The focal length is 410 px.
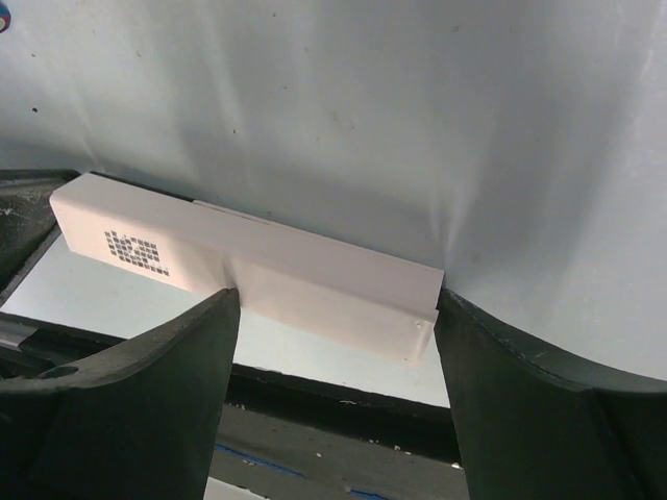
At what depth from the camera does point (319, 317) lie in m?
0.14

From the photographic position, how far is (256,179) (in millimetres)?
151

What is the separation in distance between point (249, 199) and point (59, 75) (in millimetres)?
92

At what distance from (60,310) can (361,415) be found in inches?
9.07

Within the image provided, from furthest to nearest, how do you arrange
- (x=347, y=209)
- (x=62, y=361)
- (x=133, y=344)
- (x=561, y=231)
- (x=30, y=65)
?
(x=62, y=361) → (x=30, y=65) → (x=347, y=209) → (x=561, y=231) → (x=133, y=344)

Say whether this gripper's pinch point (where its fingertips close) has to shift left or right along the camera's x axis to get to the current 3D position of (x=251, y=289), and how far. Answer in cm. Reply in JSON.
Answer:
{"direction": "left", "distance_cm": 3.0}

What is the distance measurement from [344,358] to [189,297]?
89mm

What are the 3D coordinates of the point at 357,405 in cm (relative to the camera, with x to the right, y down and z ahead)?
(1.1, 8.6, 22.8)

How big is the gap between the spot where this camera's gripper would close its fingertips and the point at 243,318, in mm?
75

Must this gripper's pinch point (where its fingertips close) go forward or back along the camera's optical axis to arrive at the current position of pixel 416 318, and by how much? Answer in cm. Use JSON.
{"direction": "back", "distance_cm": 2.2}

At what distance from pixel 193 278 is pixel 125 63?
81 millimetres

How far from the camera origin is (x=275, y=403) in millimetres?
251

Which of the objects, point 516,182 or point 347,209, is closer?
point 516,182

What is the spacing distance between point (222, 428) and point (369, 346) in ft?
0.65

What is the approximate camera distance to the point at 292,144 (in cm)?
13.6

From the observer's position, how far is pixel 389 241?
14.3cm

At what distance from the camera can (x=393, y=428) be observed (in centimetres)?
21.8

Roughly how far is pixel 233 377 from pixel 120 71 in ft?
0.61

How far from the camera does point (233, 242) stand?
0.474 feet

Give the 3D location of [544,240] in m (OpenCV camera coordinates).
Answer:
(0.061, -0.004, 0.121)

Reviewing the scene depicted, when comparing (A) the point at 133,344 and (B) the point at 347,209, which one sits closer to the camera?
(A) the point at 133,344

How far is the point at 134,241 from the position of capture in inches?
6.07

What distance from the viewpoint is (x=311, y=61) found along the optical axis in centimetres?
11.8

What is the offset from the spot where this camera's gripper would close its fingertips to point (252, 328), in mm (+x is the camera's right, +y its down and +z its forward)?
(-43, 22, 59)

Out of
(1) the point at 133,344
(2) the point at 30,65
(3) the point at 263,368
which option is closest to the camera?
(1) the point at 133,344

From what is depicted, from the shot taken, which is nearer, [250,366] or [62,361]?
[250,366]

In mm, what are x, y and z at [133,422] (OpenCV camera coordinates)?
(-38, 32, 75)
